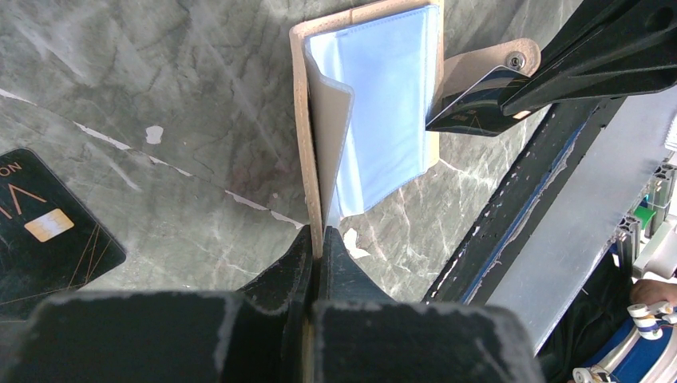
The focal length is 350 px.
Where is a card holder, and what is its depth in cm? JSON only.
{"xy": [372, 59], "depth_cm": 16.0}
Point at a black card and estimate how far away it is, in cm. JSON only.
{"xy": [60, 250], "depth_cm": 12.3}
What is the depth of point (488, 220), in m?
0.317
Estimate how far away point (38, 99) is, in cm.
10.5
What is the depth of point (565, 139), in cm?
33.7
